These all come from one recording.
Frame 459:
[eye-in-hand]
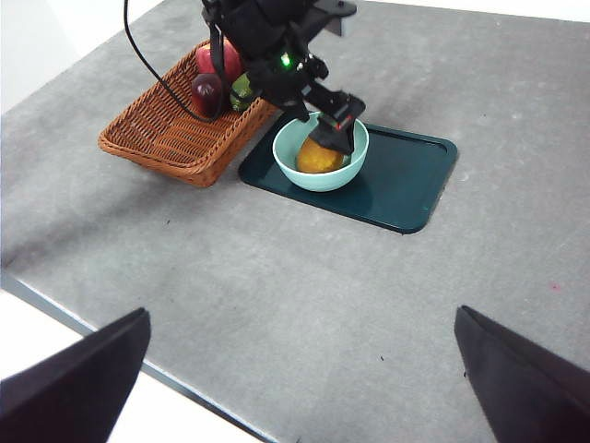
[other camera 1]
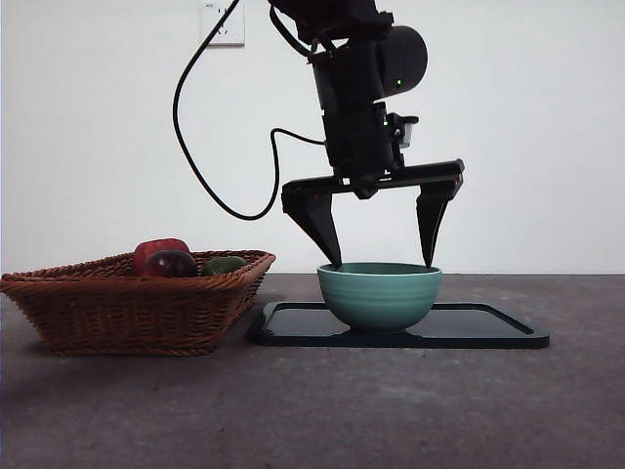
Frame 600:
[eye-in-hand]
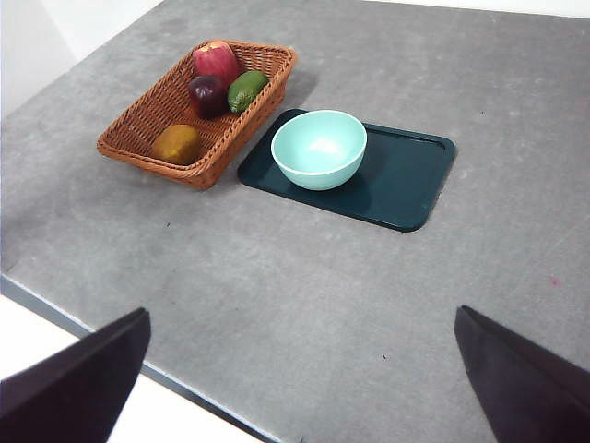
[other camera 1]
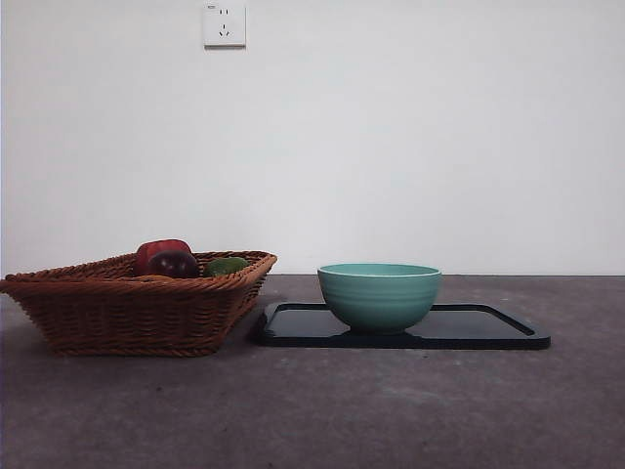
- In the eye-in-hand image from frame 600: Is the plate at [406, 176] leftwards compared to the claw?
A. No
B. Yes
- A.
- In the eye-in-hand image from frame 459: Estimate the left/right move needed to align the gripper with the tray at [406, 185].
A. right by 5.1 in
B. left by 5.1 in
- A.
